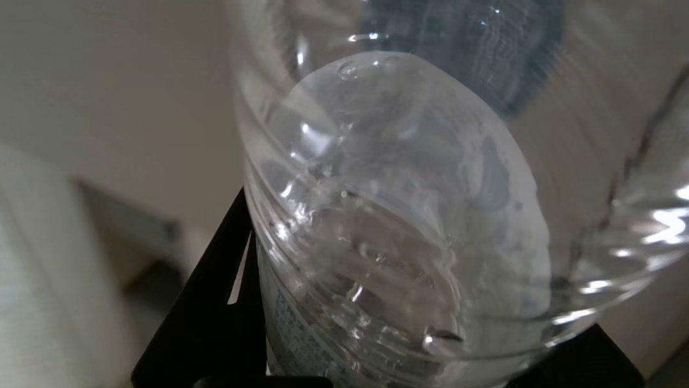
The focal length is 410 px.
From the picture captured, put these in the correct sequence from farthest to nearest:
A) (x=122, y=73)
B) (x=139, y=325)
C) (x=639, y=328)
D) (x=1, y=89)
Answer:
(x=139, y=325), (x=1, y=89), (x=122, y=73), (x=639, y=328)

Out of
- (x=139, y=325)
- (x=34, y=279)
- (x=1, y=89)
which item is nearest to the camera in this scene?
(x=1, y=89)

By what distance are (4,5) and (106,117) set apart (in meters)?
0.112

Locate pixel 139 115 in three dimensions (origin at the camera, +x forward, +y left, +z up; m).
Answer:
(0.324, 0.165, 0.063)

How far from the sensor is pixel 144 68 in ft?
0.958

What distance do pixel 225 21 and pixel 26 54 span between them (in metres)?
0.227

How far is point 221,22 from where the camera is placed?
0.797 feet

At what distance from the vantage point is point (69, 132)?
15.05 inches

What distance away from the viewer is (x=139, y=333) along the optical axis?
0.961 meters

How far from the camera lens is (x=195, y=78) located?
0.277m

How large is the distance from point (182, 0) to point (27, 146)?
0.316m

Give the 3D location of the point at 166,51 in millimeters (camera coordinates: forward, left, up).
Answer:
(274, 120, 96)

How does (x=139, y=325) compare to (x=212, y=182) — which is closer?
(x=212, y=182)

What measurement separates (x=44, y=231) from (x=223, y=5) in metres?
0.658

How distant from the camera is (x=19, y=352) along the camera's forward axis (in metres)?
0.737

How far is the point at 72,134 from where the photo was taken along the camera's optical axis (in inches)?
15.02

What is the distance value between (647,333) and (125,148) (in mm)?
402

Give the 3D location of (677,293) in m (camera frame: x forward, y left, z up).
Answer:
(0.218, -0.171, -0.051)

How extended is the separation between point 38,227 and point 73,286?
0.156 meters

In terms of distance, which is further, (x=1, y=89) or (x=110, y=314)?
(x=110, y=314)

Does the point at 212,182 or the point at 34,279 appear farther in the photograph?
the point at 34,279

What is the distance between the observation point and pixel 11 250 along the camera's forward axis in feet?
2.213

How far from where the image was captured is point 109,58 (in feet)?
0.991
